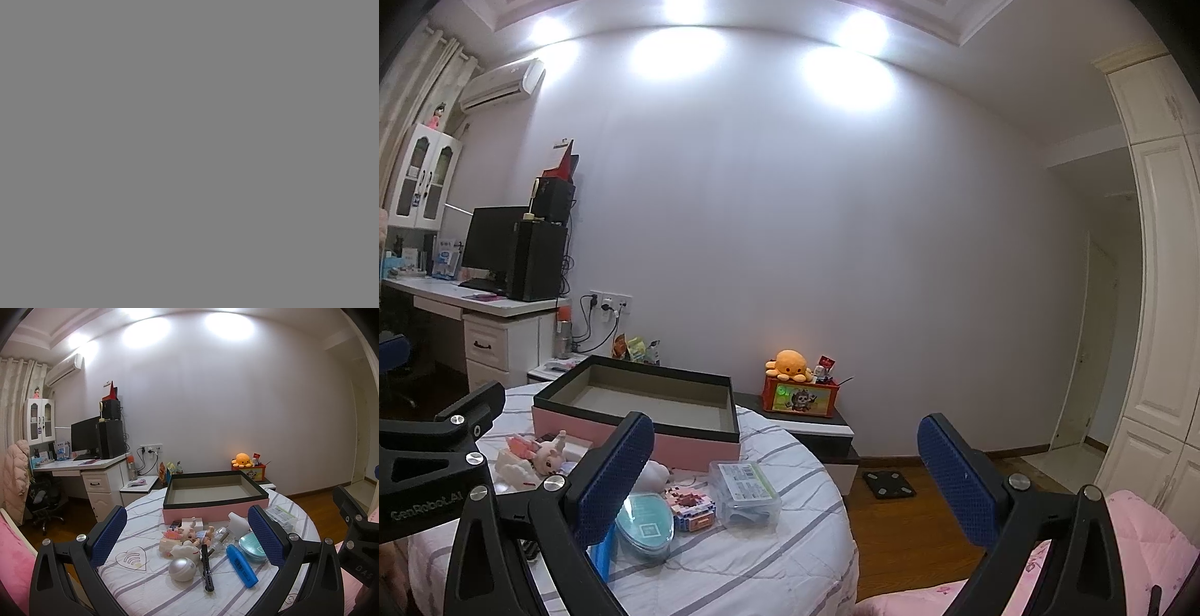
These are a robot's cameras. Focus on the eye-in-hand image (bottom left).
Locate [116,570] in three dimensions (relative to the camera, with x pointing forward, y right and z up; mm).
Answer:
(192, -127, -196)

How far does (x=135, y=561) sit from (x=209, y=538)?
0.514ft

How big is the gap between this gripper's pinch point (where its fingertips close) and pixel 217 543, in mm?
177

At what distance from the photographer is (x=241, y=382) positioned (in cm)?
131.0

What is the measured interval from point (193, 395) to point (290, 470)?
1.453 m

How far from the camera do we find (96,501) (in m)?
1.144

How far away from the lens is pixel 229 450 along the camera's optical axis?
4.908 feet

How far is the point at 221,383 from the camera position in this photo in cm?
133.2

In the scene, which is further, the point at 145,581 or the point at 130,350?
the point at 130,350

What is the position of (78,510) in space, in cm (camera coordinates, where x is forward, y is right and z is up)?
(159.6, -153.9, -67.2)

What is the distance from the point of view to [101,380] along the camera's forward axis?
1394 millimetres

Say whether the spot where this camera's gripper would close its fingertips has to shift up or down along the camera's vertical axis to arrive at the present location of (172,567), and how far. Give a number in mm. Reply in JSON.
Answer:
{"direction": "down", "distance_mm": 125}

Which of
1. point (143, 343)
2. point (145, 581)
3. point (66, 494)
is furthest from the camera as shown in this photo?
point (66, 494)

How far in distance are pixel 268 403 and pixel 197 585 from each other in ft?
5.604

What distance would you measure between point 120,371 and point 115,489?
1.354 metres

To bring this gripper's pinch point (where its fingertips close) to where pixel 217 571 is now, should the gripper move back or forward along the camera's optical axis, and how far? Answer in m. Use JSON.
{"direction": "forward", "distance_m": 0.064}

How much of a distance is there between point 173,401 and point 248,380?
33.54 inches

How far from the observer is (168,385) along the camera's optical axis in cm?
137.4

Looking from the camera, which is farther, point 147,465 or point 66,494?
point 66,494

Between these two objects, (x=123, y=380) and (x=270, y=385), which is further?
(x=123, y=380)

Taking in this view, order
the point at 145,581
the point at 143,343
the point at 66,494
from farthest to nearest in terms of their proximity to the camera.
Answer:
the point at 66,494 → the point at 143,343 → the point at 145,581

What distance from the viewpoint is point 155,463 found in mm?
1571

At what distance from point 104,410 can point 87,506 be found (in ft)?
4.668

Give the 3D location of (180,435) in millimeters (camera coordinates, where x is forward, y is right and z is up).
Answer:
(1492, -61, 299)

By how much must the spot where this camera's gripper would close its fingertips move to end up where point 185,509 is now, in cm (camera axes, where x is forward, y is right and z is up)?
(20.9, -0.1, -7.5)

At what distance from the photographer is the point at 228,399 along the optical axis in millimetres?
1369

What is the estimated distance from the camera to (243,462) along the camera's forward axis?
4.300 feet
